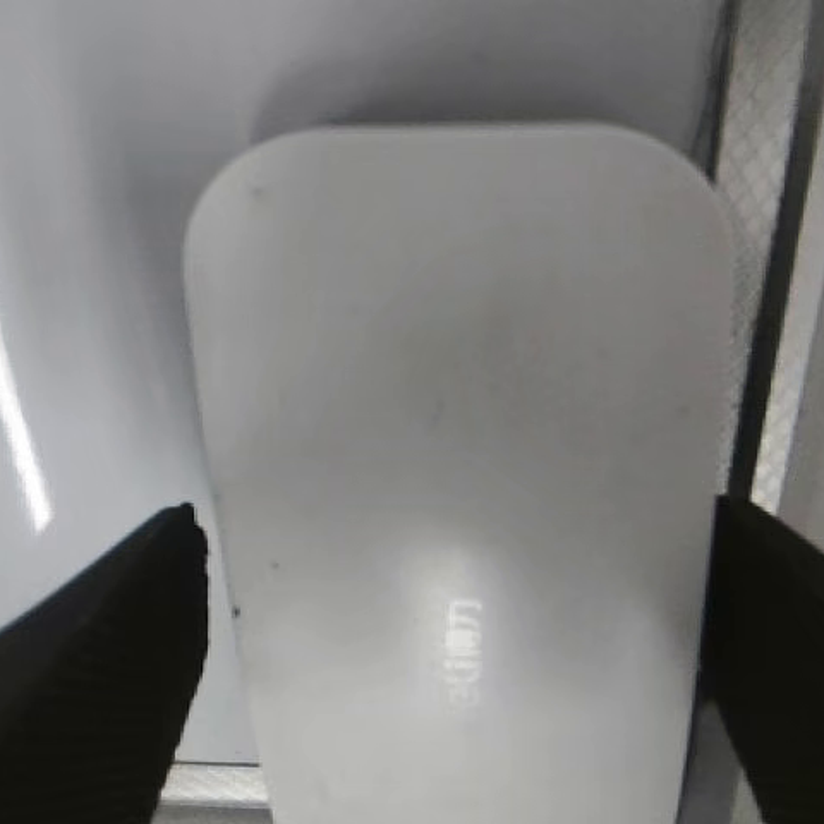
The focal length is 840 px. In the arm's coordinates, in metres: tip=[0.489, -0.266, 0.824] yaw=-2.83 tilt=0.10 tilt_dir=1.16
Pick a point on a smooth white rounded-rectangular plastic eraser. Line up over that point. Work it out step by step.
Smooth white rounded-rectangular plastic eraser: pixel (455, 466)
Spot straight below the gripper: (450, 557)
Error right in the picture ≈ 0.001 m
Error up in the picture ≈ 0.022 m
Picture right, in the arm's axes = (cos(yaw), sin(yaw)) = (cos(-2.83), sin(-2.83)) = (-0.952, -0.307)
Picture up, in the arm's axes = (-sin(yaw), cos(yaw)) = (0.307, -0.952)
Move = error right × picture right + error up × picture up = 0.001 × (-0.952, -0.307) + 0.022 × (0.307, -0.952) = (0.006, -0.021) m
Target = tip + move = (0.489, -0.266) + (0.006, -0.021) = (0.495, -0.287) m
Distance to move = √(0.006² + (-0.021)²) = 0.022 m
Already lined up (within 0.02 m)? 0.022 ≥ 0.02, so no
